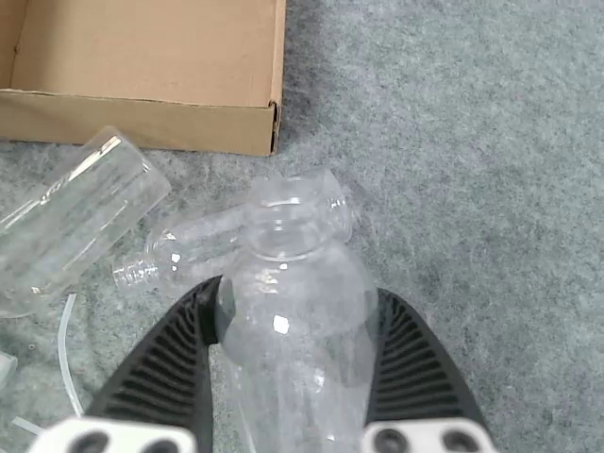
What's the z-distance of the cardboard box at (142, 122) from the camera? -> 214 mm, roughly.
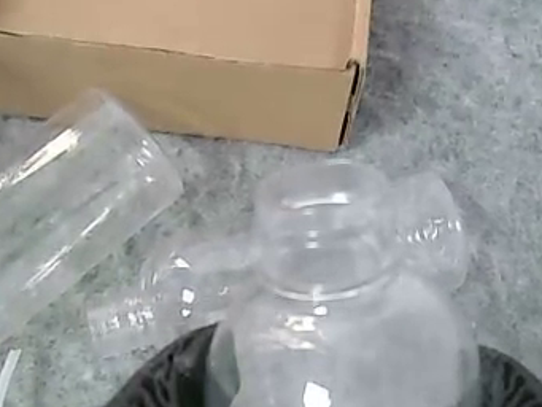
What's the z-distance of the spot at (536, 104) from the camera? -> 282 mm, roughly.
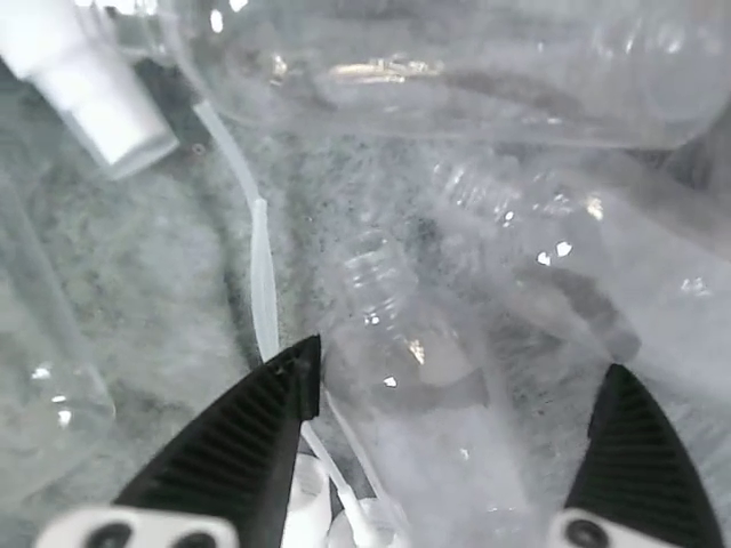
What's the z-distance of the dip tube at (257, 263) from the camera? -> 135 mm, roughly.
